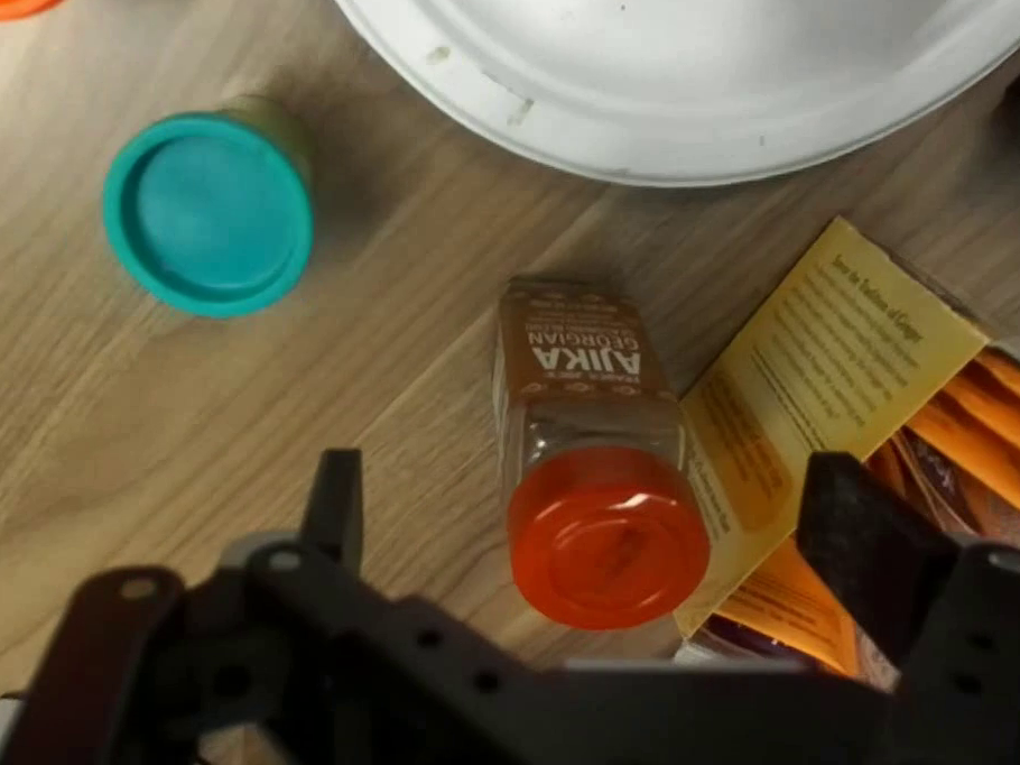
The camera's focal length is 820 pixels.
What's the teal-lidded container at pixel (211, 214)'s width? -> Approximately 51 mm.
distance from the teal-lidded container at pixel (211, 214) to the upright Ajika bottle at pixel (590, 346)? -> Approximately 103 mm.
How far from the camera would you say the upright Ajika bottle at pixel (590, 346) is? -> Approximately 220 mm.
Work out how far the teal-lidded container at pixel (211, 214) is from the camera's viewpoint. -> Approximately 202 mm.
